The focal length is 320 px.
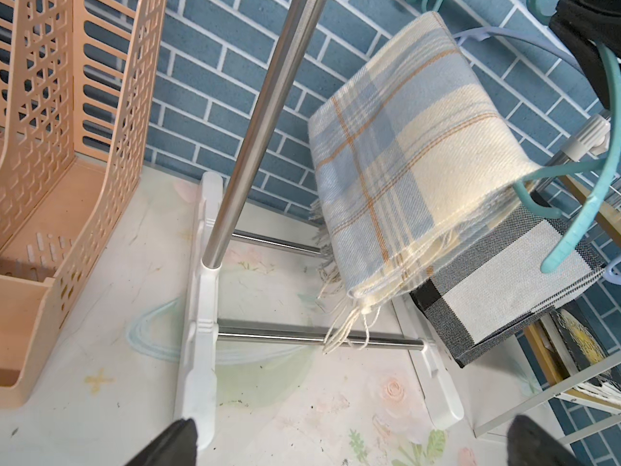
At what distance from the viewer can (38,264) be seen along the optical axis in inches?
15.42

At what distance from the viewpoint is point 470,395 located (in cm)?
54.5

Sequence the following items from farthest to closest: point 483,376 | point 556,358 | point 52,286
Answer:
point 483,376 > point 556,358 > point 52,286

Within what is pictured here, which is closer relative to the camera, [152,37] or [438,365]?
[152,37]

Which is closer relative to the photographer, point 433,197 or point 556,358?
point 433,197

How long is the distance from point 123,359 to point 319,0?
371 millimetres

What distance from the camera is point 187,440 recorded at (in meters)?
0.090

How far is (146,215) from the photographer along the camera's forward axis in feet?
1.643

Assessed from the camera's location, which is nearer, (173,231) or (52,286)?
(52,286)

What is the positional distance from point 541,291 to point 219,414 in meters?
0.410

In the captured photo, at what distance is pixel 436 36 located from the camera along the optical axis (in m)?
0.313

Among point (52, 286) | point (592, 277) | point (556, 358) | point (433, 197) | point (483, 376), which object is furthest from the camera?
point (483, 376)

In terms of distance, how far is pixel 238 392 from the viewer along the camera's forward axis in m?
0.392

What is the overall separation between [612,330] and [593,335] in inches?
6.74

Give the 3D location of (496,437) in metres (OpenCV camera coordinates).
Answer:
(0.322, 0.330, 0.509)

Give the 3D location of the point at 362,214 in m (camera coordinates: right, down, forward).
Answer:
(0.057, -0.017, 0.335)

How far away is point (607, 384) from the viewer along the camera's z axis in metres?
0.400

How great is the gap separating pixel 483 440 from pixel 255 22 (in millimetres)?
684

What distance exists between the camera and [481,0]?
16.75 inches

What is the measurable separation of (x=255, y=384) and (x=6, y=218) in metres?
0.312

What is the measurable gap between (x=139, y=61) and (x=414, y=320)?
506 millimetres

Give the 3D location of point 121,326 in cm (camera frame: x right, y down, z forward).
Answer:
(-20.7, 9.8, 38.9)

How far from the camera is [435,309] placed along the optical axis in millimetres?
472
